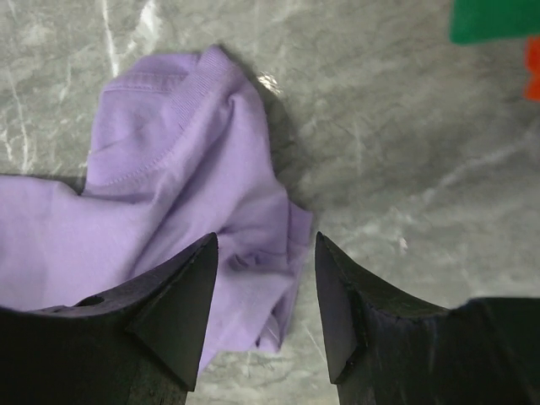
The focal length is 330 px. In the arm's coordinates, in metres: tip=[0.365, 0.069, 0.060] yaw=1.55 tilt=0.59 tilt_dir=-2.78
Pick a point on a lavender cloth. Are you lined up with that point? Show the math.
Lavender cloth: at (180, 172)
Going straight down, the gripper lands at: (282, 215)
Offset right in the picture ≈ -0.048 m
Offset up in the picture ≈ 0.025 m
Picture right, in the arm's axes = (cos(yaw), sin(yaw)) = (cos(1.55), sin(1.55)) = (0.021, 1.000)
Picture up, in the arm's axes = (-sin(yaw), cos(yaw)) = (-1.000, 0.021)
Move = offset right × picture right + offset up × picture up = -0.048 × (0.021, 1.000) + 0.025 × (-1.000, 0.021) = (-0.026, -0.047) m
Goal = tip + move = (0.365, 0.069) + (-0.026, -0.047) = (0.339, 0.022) m
Distance to move = √((-0.026)² + (-0.047)²) = 0.054 m
Lined up (within 0.02 m)? 0.054 ≥ 0.02, so no
